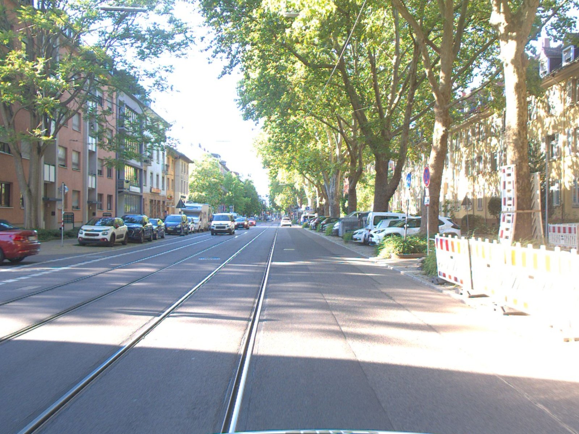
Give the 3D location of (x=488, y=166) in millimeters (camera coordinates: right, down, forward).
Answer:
(16994, -4113, 49584)

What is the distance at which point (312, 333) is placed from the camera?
301 inches

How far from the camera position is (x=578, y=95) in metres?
35.4

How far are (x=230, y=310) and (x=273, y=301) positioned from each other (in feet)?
3.69

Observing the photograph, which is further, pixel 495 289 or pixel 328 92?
pixel 328 92

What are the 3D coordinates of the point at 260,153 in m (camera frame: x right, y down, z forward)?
(-3.92, -8.11, 78.08)

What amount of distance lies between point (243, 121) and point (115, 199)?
16354mm

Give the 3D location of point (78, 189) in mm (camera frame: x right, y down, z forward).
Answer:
(-16146, -2009, 45034)

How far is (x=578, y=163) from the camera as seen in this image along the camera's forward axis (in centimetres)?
3466

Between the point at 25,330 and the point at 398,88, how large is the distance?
35505 mm

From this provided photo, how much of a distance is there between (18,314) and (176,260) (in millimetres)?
11307

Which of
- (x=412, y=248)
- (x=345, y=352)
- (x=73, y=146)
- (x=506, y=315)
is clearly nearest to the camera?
(x=345, y=352)

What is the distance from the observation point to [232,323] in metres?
8.44

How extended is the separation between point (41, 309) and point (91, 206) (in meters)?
40.9

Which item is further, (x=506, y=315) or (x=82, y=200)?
(x=82, y=200)

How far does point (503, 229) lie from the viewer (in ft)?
48.6

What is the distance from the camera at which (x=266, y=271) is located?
1670cm

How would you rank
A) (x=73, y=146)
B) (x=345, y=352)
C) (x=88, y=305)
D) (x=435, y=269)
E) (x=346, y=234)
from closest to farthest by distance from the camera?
(x=345, y=352) → (x=88, y=305) → (x=435, y=269) → (x=346, y=234) → (x=73, y=146)

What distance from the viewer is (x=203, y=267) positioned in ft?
58.2

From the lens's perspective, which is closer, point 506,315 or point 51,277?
point 506,315

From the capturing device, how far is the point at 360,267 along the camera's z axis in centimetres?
1849

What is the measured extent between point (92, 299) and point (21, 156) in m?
22.6

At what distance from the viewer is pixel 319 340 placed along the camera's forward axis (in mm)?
7338
